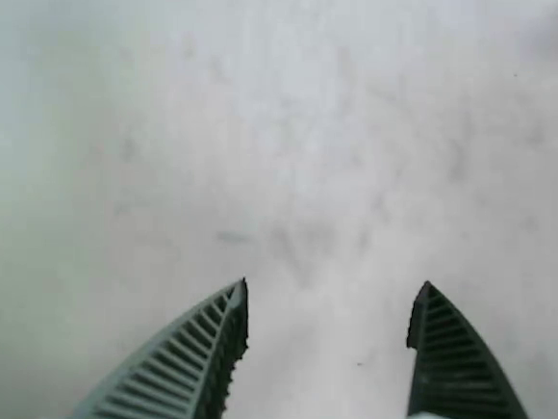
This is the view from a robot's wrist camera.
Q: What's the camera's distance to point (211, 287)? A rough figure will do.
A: The depth is 16 cm.
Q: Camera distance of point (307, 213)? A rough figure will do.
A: 16 cm or so.
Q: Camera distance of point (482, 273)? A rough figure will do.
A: I'd say 15 cm.
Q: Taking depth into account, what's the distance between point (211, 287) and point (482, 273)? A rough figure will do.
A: It comes to 10 cm.
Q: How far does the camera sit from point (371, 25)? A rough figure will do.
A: About 16 cm from the camera.
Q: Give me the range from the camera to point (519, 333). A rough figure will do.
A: Approximately 15 cm.
